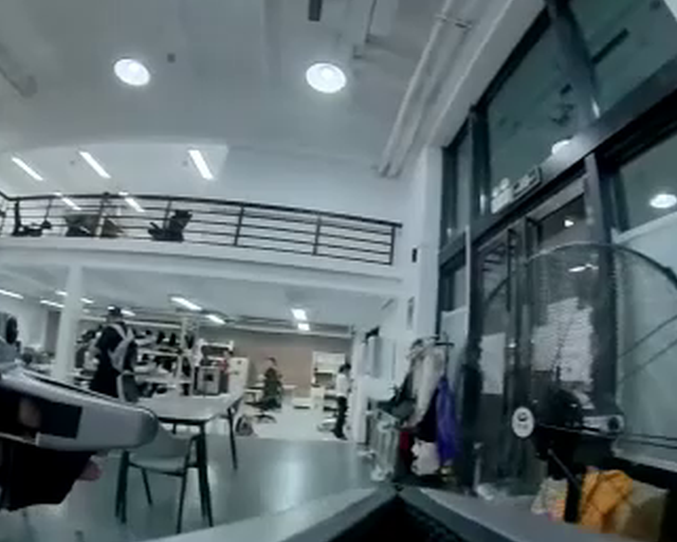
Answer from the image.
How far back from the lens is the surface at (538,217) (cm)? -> I'd estimate 215.4 centimeters.
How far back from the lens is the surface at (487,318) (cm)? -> I'd estimate 269.0 centimeters.
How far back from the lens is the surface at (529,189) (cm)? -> I'd estimate 217.9 centimeters.
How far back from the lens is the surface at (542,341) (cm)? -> I'd estimate 186.0 centimeters.
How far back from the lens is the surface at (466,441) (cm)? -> I'd estimate 254.5 centimeters.
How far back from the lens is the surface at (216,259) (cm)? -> I'd estimate 483.4 centimeters.
